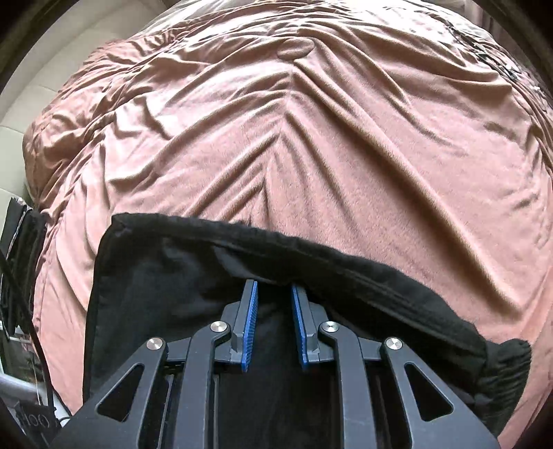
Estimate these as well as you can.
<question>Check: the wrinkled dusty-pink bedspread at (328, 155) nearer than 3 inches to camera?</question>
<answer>no</answer>
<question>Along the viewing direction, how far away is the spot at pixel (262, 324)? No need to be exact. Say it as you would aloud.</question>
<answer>five inches</answer>
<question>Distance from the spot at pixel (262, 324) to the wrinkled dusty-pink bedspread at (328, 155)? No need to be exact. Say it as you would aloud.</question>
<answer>five inches</answer>
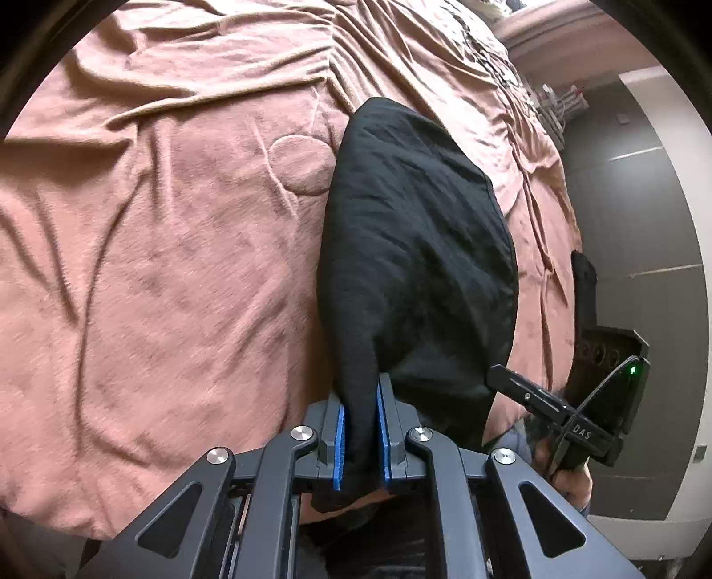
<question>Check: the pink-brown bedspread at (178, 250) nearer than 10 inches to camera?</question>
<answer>yes</answer>
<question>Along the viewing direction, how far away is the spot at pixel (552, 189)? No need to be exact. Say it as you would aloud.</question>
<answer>twenty inches</answer>
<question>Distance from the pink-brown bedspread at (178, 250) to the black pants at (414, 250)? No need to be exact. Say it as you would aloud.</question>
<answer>five inches</answer>
